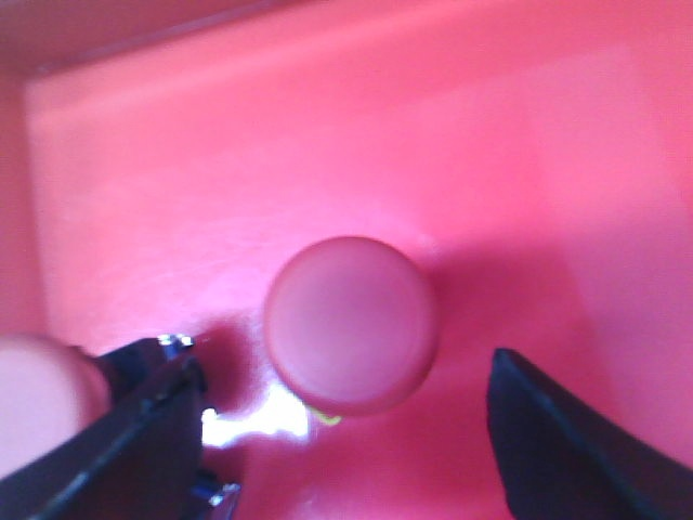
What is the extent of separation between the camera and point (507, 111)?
19.2 centimetres

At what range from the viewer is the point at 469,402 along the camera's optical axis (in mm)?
175

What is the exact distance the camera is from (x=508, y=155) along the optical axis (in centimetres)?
18.9

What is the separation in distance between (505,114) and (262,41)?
96 millimetres

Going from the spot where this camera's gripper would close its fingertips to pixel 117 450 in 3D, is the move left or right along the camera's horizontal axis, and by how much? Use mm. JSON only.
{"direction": "left", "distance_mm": 35}

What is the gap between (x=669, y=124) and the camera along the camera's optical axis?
0.185 meters

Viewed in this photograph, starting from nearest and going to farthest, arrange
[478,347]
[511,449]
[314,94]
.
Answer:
[511,449] → [478,347] → [314,94]

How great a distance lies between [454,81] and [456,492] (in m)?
0.141

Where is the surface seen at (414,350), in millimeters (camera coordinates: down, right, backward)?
(20, 14, -106)

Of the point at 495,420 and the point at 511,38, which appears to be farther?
the point at 511,38

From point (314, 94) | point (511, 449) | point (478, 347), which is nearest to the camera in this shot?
point (511, 449)

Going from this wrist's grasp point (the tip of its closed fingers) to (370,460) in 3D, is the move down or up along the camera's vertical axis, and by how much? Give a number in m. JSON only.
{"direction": "down", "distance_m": 0.038}

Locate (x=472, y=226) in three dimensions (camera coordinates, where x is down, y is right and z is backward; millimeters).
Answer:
(-7, 45, -186)

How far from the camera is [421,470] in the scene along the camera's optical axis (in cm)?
17.3

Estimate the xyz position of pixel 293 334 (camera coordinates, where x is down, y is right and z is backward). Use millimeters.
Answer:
(18, -10, -109)

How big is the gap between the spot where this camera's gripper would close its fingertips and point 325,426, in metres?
0.069

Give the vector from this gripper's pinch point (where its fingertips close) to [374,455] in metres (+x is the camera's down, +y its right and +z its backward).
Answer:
(0.036, 0.007, -0.060)

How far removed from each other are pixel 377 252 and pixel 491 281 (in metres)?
0.084

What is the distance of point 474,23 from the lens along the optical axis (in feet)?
0.653

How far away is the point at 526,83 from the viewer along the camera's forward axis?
0.633 feet

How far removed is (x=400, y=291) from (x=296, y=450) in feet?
0.315

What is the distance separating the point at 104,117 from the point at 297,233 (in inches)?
3.57

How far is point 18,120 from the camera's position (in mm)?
210

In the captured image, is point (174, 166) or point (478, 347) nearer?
point (478, 347)

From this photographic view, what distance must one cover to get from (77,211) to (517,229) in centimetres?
16.2

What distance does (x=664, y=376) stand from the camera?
17.1 centimetres
